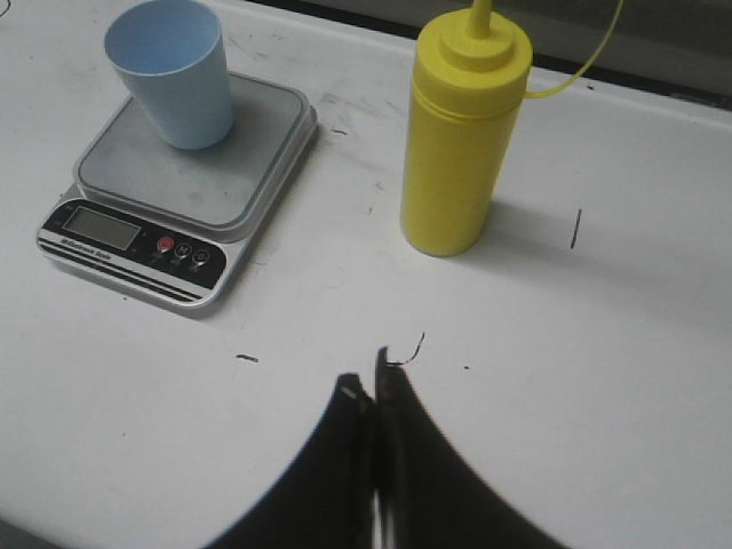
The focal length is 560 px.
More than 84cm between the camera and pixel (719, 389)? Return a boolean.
False
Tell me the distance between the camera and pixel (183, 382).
37.2cm.
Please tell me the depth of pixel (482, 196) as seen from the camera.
36.6cm.
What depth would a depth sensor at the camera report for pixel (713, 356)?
38.3cm.
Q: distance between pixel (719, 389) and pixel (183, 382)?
35.1cm.
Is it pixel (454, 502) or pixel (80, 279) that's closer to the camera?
Pixel (454, 502).
